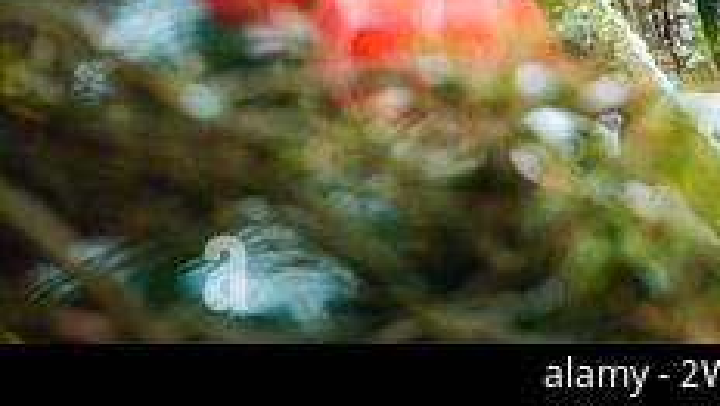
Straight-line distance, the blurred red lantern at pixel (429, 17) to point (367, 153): 3.6 feet.
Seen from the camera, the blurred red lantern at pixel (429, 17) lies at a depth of 12.0 feet.
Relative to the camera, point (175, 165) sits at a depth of 8.1 feet.
